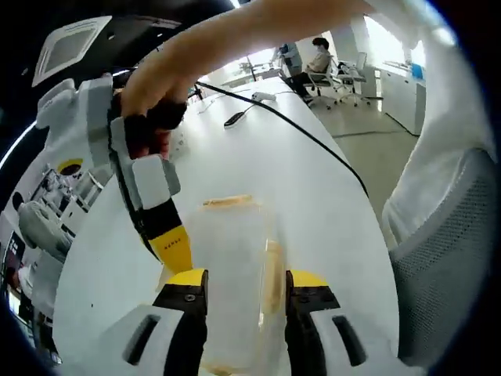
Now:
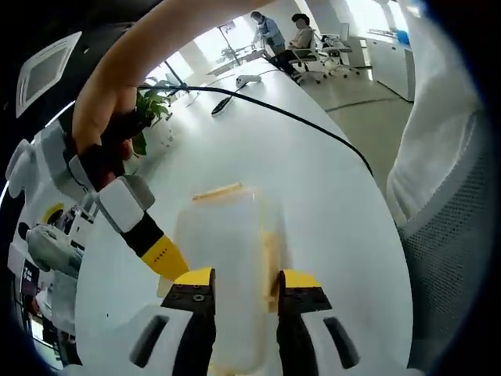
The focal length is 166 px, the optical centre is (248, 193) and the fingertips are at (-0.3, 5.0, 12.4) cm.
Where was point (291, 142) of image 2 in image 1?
[299, 163]
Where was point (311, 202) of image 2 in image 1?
[312, 219]
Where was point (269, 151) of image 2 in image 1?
[278, 169]
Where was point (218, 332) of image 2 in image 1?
[208, 333]
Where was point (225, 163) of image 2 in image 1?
[235, 174]
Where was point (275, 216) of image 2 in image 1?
[278, 228]
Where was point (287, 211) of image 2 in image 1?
[290, 224]
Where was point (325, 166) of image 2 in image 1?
[327, 188]
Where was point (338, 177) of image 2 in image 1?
[338, 199]
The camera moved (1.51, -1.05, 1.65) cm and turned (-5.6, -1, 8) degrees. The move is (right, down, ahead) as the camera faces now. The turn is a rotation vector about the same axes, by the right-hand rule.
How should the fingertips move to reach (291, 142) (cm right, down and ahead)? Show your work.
Same point in image 1: (299, 163)
Lens distortion: small
With the camera's turn undone = (299, 163) rotated by (5.6, 1, -8) degrees = (298, 138)
Disparity in x = 298 - 291 = 7 px, too small to triangulate
Depth ≈ 29.1 cm
Right of the camera ≈ 8.0 cm
Down from the camera ≈ -9.4 cm
Offset = (right, down, depth) - fingertips = (8.0, -9.4, 29.1) - (-0.3, 5.0, 12.4) = (8.3, -14.4, 16.7) cm
Between the fingers? no
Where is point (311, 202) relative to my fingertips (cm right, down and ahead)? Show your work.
Same point in image 1: (312, 219)
Lens distortion: small
With the camera's turn undone = (312, 219) rotated by (5.6, 1, -8) degrees = (317, 193)
Disparity in y = 193 - 202 = -9 px, too small to triangulate
Depth ≈ 20.5 cm
Right of the camera ≈ 8.2 cm
Down from the camera ≈ 1.2 cm
Offset = (right, down, depth) - fingertips = (8.2, 1.2, 20.5) - (-0.3, 5.0, 12.4) = (8.5, -3.8, 8.1) cm
Between the fingers? no
